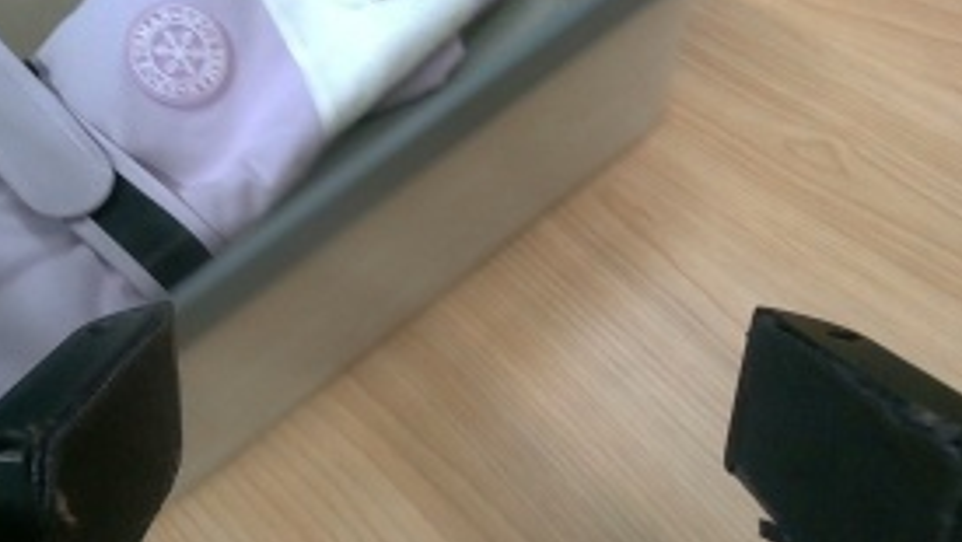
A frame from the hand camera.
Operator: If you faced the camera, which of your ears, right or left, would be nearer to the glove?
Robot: right
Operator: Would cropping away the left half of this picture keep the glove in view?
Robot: no
